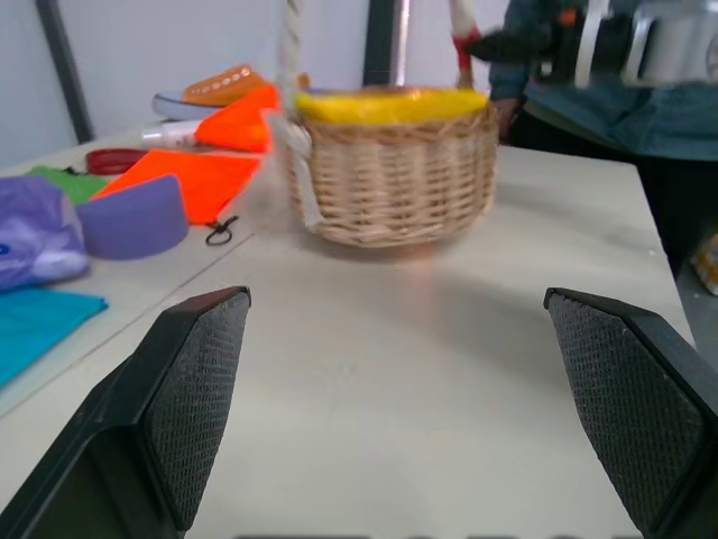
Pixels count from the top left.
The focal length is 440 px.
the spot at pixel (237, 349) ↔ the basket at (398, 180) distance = 27.2 centimetres
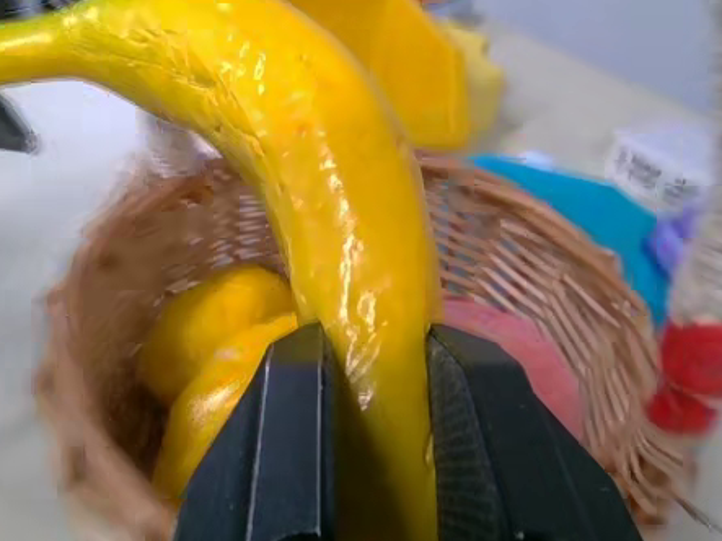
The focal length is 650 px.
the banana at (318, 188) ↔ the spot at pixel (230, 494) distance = 5.5 centimetres
